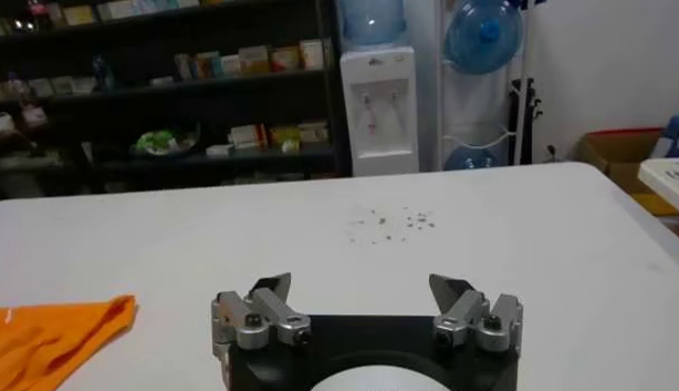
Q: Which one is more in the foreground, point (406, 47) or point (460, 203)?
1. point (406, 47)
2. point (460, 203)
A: 2. point (460, 203)
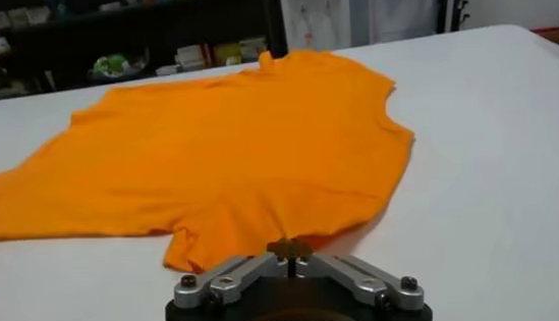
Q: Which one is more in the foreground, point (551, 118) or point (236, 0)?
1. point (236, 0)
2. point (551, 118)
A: 2. point (551, 118)
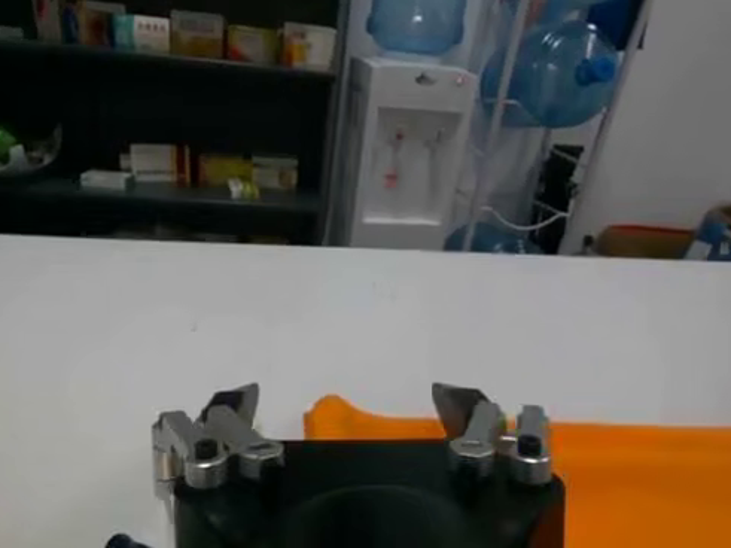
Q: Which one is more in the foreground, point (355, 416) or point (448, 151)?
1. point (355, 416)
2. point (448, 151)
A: 1. point (355, 416)
